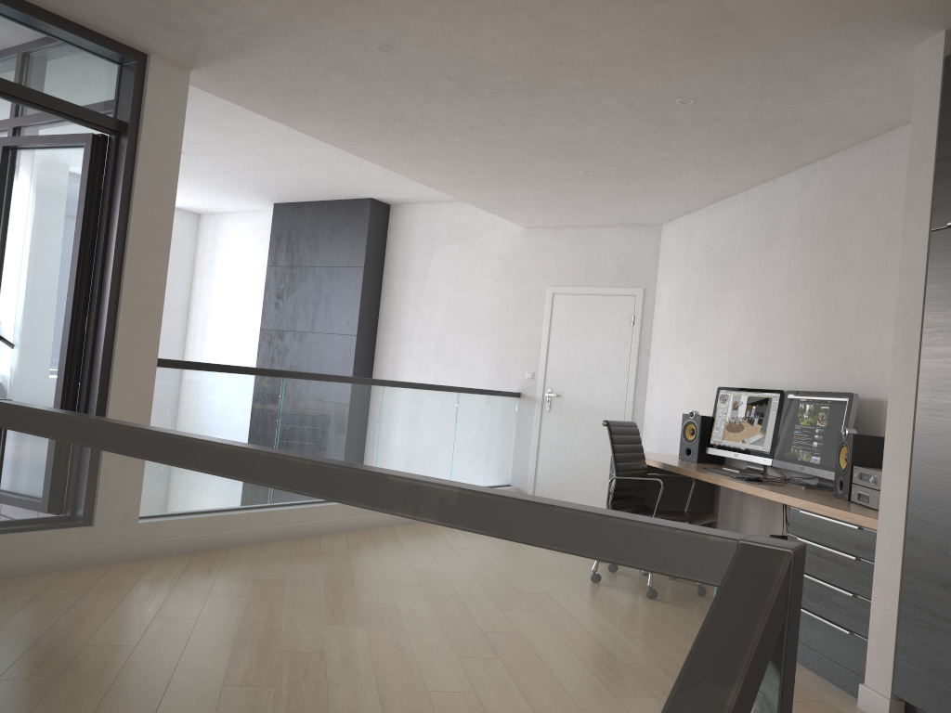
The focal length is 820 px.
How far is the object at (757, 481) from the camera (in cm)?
457.6
